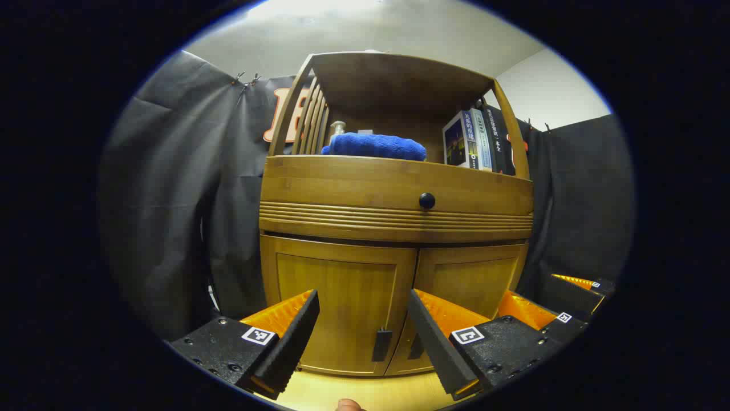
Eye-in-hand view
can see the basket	NO
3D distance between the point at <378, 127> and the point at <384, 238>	540mm
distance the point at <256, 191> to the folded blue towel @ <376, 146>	527mm
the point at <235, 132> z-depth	574mm
